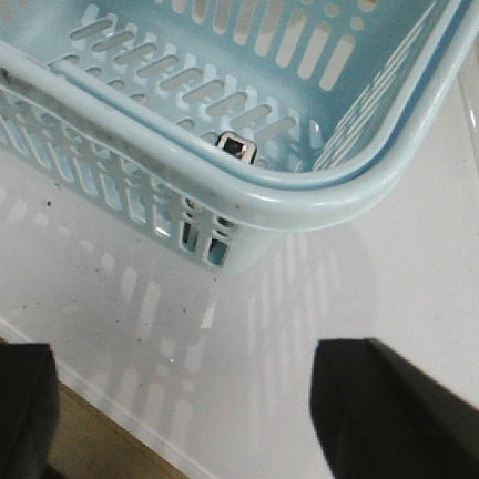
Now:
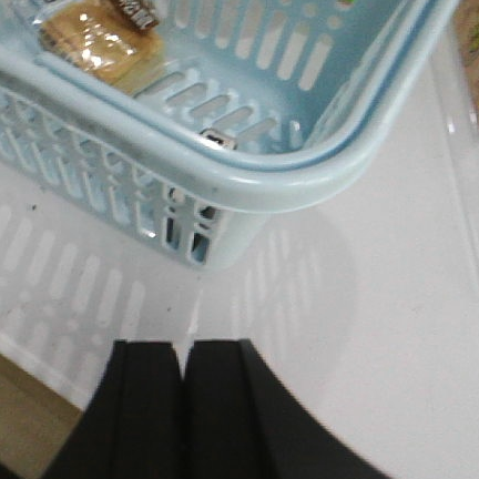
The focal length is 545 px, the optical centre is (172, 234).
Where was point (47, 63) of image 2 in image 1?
[64, 71]
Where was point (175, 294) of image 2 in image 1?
[189, 294]
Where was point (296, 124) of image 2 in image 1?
[316, 125]
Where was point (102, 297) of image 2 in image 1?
[116, 296]
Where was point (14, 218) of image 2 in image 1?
[29, 214]
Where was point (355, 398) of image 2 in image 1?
hidden
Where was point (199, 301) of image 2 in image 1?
[213, 302]
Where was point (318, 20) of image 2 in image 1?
[340, 20]
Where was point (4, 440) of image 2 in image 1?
hidden
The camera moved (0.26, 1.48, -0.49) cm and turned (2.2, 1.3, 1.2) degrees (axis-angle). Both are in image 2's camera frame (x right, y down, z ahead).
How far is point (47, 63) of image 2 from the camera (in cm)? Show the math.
In image 1: (64, 71)
Lens distortion: small
With the camera's turn undone = (64, 71) rotated by (-2.2, -1.3, -1.2) degrees = (49, 95)
Disparity in y = 95 - 63 = 32 px
Pixels from centre = 95 - 234 = -139 px
Depth = (focal length * move down - pixels from centre * move ahead) / disparity = (545 * 1.48 - (-139) * (-0.49)) / 32 = (806.6 - 68.11) / 32 = 738.49 / 32 = 23.1 cm
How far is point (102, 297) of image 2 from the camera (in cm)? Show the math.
In image 1: (116, 296)
Lens distortion: small
With the camera's turn undone = (116, 296) rotated by (-2.2, -1.3, -1.2) degrees = (105, 319)
Disparity in y = 319 - 297 = 22 px
Pixels from centre = 319 - 234 = 85 px
Depth = (focal length * move down - pixels from centre * move ahead) / disparity = (545 * 1.48 - 85 * (-0.49)) / 22 = (806.6 - (-41.65)) / 22 = 848.25 / 22 = 38.6 cm
